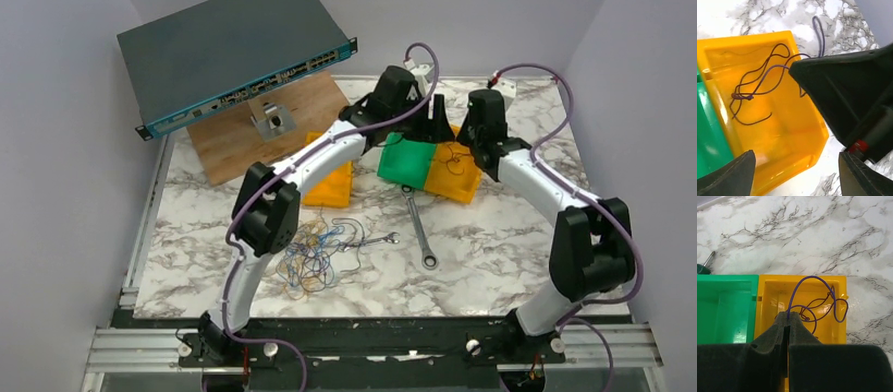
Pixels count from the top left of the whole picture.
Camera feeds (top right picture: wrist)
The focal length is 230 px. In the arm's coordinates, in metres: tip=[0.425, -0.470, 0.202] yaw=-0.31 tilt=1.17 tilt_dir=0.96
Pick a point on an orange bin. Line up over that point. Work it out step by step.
Orange bin: at (789, 126)
Spot straight below the gripper: (726, 165)
Offset right in the picture ≈ 0.081 m
Offset up in the picture ≈ 0.058 m
Picture right, in the arm's axes = (cos(yaw), sin(yaw)) = (cos(-0.31), sin(-0.31)) = (0.952, -0.305)
Picture up, in the arm's axes = (-sin(yaw), cos(yaw)) = (0.305, 0.952)
Move = offset right × picture right + offset up × picture up = 0.081 × (0.952, -0.305) + 0.058 × (0.305, 0.952) = (0.095, 0.031) m
New position = tip + move = (0.425, -0.470) + (0.095, 0.031) = (0.520, -0.439) m
Distance to move = √(0.095² + 0.031²) = 0.100 m
Lined up before moving (within 0.02 m)? 0.100 ≥ 0.02, so no
